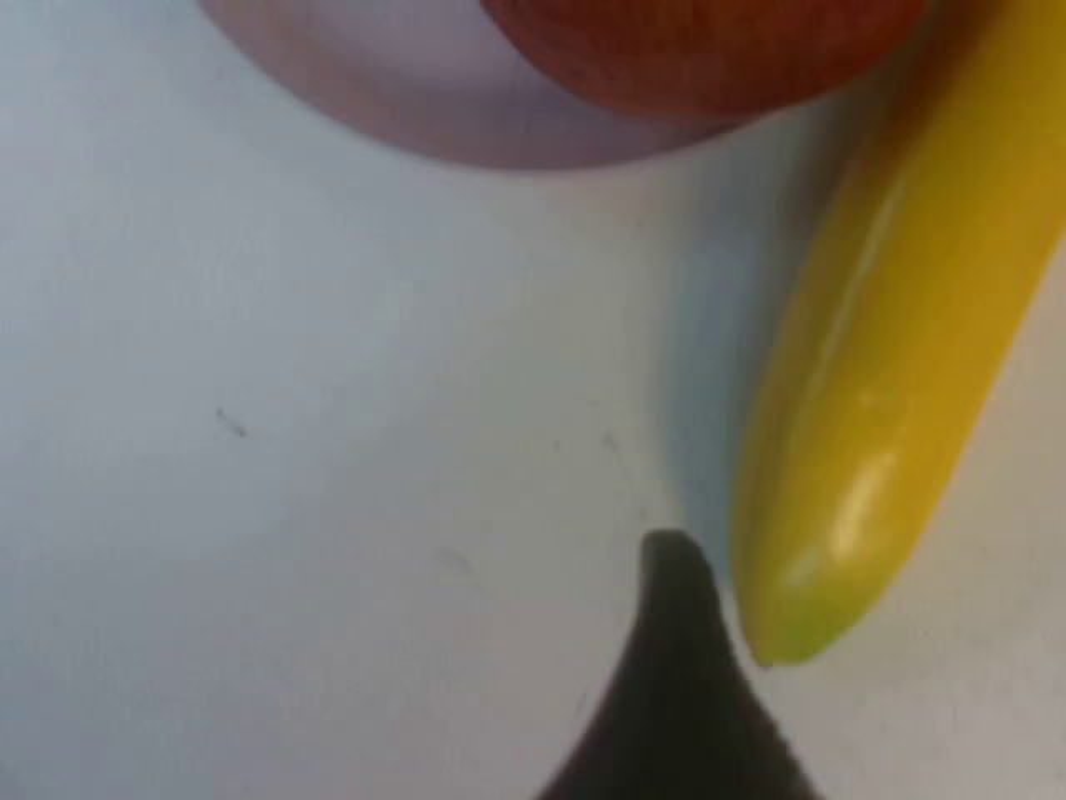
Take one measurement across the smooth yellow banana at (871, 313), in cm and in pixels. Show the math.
Real span ≈ 3.4 cm
Edge pixels: (800, 280), (996, 371)
Span in pixels = √((996 − 800)² + (371 − 280)²) = 216 px
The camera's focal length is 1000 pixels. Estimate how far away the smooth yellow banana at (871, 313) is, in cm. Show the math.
Distance = focal length × real span / span in pixels = 1000 × 3.4 / 216 = 15.7 cm
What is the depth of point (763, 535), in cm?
16.7
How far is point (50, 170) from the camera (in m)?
0.222
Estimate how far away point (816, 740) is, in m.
0.200
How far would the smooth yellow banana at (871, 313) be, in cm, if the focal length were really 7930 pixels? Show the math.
Distance = focal length × real span / span in pixels = 7930 × 3.4 / 216 = 124.8 cm
